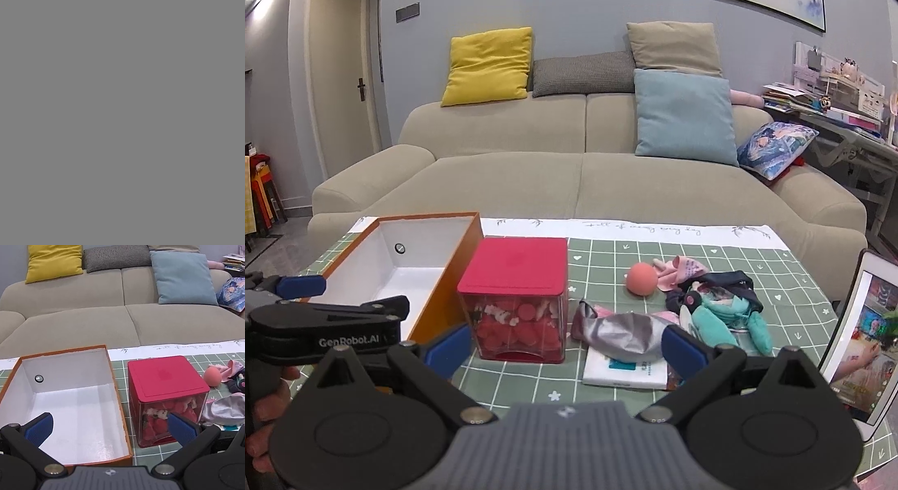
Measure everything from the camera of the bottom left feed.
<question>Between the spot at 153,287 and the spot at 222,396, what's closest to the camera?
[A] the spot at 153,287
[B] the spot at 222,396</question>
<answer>B</answer>
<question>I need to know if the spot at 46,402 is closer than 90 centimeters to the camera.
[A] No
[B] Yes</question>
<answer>B</answer>
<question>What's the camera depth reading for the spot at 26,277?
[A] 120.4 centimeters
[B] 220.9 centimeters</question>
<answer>A</answer>
